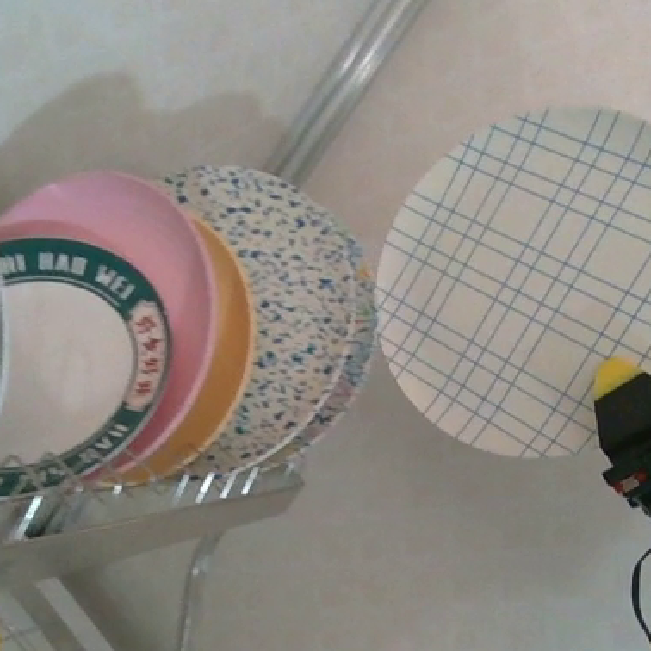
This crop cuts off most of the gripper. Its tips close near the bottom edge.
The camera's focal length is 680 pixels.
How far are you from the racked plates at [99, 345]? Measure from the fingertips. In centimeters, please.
about 35.5 centimeters
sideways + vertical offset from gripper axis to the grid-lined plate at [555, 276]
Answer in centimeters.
right 16.0 centimeters; down 8.1 centimeters
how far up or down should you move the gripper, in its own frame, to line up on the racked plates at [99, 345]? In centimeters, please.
down 9.7 centimeters
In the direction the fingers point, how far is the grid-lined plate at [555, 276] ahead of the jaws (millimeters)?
about 400 millimeters
